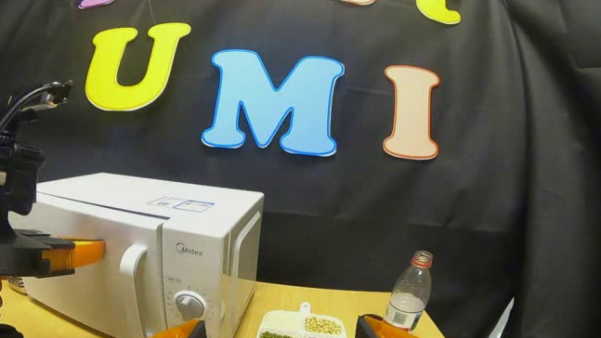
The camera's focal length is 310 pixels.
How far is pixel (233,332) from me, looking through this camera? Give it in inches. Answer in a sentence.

From where the picture was taken, pixel (233,332) is about 15.8 in away.

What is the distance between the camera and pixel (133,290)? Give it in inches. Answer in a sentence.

In this image, the depth of pixel (133,290) is roughly 11.3 in.

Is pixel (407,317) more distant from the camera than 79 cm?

nope

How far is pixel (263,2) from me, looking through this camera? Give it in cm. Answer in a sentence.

Seen from the camera, pixel (263,2) lies at a depth of 75.1 cm.

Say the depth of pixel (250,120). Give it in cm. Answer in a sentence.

Pixel (250,120) appears at a camera distance of 74.9 cm.

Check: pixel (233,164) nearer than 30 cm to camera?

nope

